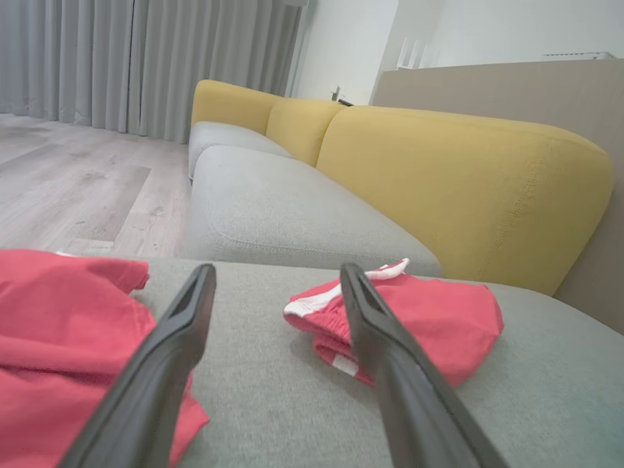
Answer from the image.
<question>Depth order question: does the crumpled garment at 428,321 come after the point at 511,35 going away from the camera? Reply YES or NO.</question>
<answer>NO</answer>
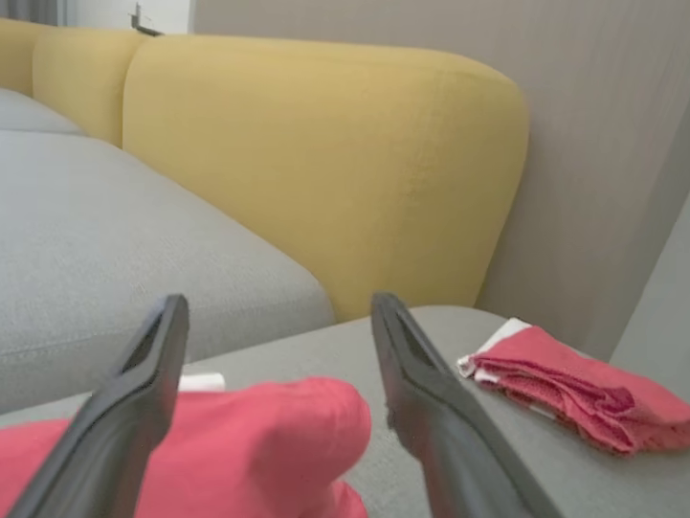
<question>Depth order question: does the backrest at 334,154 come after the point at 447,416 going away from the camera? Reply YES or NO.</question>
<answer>YES</answer>
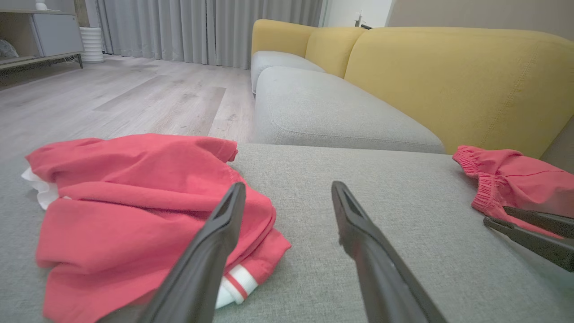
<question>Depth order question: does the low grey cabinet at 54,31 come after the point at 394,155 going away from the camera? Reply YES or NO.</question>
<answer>YES</answer>
